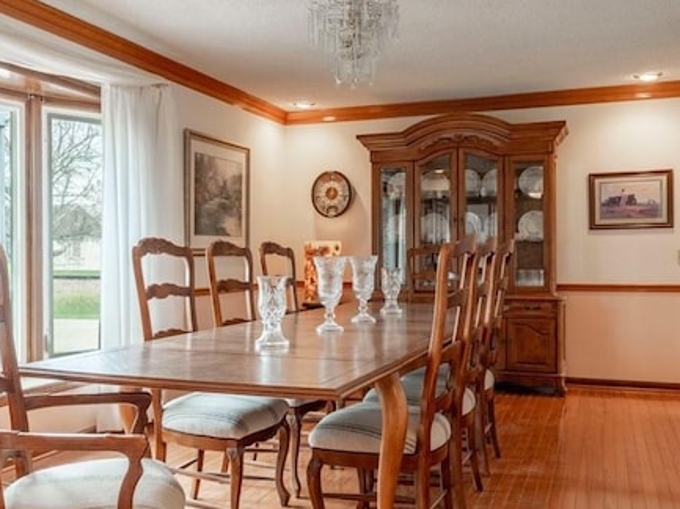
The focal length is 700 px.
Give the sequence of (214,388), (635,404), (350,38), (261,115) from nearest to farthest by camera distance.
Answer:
(214,388), (350,38), (635,404), (261,115)

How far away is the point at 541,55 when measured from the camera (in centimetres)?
463

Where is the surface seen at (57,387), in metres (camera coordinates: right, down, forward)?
(-1.60, 0.75, 3.91)

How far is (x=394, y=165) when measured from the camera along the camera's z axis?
5.83m

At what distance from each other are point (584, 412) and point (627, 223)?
162 centimetres

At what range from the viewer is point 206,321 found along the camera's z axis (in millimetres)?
5064

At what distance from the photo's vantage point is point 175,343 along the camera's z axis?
8.38 ft

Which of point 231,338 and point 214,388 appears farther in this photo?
point 231,338

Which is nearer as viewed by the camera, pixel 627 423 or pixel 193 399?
pixel 193 399

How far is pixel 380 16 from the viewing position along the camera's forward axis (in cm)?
329

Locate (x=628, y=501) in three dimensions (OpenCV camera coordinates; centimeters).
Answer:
(123, 105, 304)

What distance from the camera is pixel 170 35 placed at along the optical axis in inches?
161

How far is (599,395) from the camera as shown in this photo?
17.6 ft

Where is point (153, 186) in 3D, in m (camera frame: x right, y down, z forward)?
(-1.14, -0.42, 4.24)

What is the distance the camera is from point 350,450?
7.58 ft

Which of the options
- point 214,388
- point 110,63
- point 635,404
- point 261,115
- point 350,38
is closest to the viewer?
point 214,388

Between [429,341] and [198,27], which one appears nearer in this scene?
[429,341]

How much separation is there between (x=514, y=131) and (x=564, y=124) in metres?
0.36

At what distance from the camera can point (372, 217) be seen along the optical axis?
5.87m

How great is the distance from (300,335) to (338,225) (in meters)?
3.61

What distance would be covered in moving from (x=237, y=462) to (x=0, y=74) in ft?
8.10

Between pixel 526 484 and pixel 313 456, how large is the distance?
1357 millimetres

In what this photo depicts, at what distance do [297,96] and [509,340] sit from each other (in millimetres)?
2562
